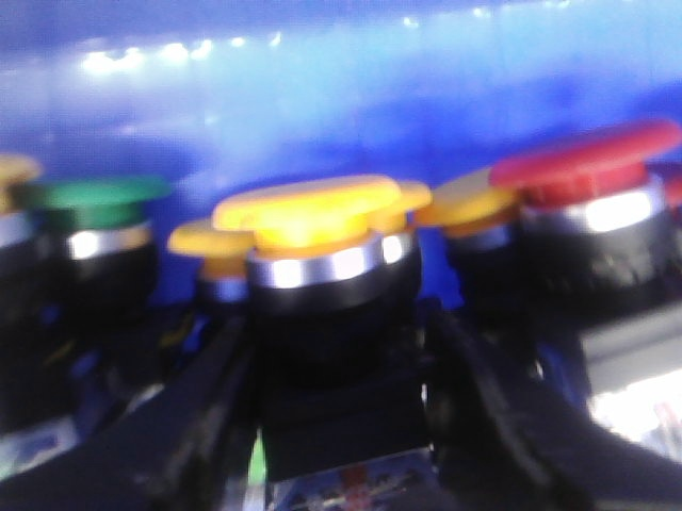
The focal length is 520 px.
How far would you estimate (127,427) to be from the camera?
0.246ft

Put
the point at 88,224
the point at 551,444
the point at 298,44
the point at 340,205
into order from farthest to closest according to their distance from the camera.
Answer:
the point at 298,44
the point at 88,224
the point at 340,205
the point at 551,444

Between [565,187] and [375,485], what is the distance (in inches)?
2.86

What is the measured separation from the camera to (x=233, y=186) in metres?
0.156

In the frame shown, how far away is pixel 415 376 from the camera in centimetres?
11.0

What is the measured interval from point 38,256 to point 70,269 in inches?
0.47

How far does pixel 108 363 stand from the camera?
0.116 meters

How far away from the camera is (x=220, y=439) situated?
0.276ft

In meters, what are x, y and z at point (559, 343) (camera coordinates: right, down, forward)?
(0.047, 0.024, 0.114)

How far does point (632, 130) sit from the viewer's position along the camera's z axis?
102 millimetres

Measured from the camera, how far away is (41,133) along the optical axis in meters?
0.151

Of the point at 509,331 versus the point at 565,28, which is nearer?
the point at 509,331

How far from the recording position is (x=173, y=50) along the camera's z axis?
151 mm

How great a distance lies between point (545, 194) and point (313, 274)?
0.052 meters

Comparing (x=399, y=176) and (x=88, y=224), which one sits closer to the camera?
(x=88, y=224)

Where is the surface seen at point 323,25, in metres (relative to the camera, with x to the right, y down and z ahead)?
(-0.005, -0.060, 0.153)

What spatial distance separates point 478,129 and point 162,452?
0.414 feet

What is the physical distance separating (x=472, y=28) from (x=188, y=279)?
111 millimetres

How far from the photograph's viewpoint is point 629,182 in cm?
10.5

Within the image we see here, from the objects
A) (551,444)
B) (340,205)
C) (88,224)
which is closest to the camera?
(551,444)

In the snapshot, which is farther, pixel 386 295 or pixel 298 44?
pixel 298 44

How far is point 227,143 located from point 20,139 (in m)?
0.059

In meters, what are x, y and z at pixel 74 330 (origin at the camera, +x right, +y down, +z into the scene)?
(-0.058, 0.021, 0.114)
